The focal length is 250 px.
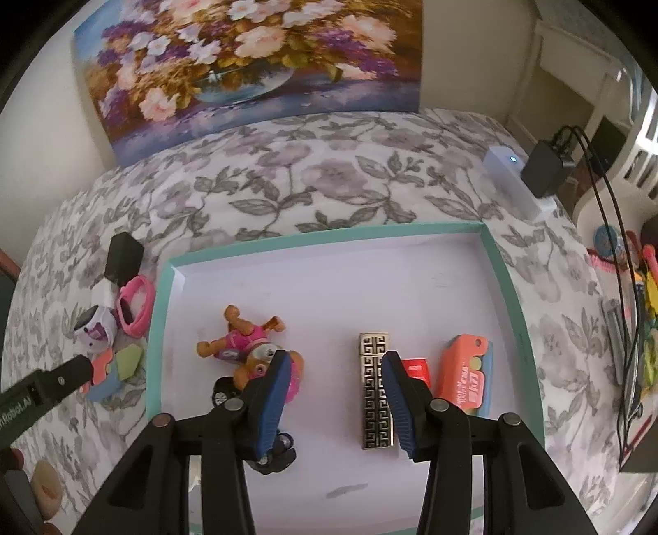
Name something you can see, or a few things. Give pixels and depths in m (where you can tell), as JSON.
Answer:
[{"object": "black adapter", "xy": [543, 165]}, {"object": "orange box", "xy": [467, 371], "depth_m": 0.150}, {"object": "patterned metal bar", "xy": [374, 391], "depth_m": 0.155}, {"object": "teal-rimmed tray", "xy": [329, 236], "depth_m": 0.200}, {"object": "flower painting", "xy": [247, 62]}]

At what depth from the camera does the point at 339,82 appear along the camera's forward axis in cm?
29.4

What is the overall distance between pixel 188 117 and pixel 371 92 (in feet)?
1.03

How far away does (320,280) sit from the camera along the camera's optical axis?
0.21m

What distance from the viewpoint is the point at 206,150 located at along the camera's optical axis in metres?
0.32

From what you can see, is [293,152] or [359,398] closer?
[359,398]

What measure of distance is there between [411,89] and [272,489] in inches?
20.78

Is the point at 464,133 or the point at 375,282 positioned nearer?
the point at 375,282

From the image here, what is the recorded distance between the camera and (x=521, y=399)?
15.0 centimetres

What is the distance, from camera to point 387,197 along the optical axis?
0.25 m

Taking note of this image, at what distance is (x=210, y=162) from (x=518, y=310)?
16.04 inches

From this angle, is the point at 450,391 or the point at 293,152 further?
the point at 293,152

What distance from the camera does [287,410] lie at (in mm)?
167

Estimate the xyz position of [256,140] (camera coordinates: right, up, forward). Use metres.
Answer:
(-0.114, 0.220, 0.314)

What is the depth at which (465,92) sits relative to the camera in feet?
1.13

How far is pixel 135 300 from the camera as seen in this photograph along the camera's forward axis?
214 millimetres

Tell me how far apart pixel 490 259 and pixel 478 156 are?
0.20 metres

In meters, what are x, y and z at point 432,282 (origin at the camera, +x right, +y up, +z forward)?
(0.084, 0.007, 0.203)
